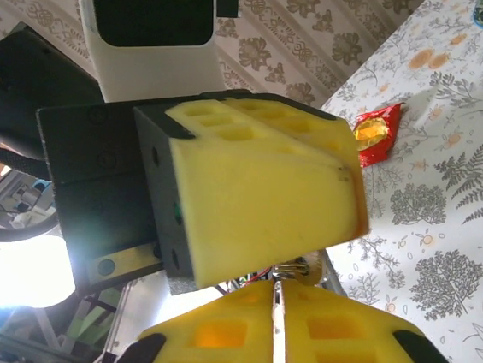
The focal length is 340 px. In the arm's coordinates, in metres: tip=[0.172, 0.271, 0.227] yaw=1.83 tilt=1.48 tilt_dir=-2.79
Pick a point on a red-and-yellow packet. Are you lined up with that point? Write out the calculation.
Red-and-yellow packet: at (376, 128)
Going straight down, the gripper lands at: (277, 294)
Gap right in the image ≈ 0.016 m
Gap up in the image ≈ 0.352 m
Image right, in the arm's axes = (cos(yaw), sin(yaw)) = (cos(1.83), sin(1.83)) = (-0.256, 0.967)
Image up, in the arm's axes = (-sin(yaw), cos(yaw)) = (-0.967, -0.256)
Move = gap right × image right + gap up × image up = 0.016 × (-0.256, 0.967) + 0.352 × (-0.967, -0.256) = (-0.344, -0.075) m
Goal = tip + move = (0.172, 0.271) + (-0.344, -0.075) = (-0.172, 0.196) m
Length of the move = √((-0.344)² + (-0.075)²) = 0.352 m
Lined up (within 0.02 m)? 0.352 ≥ 0.02, so no
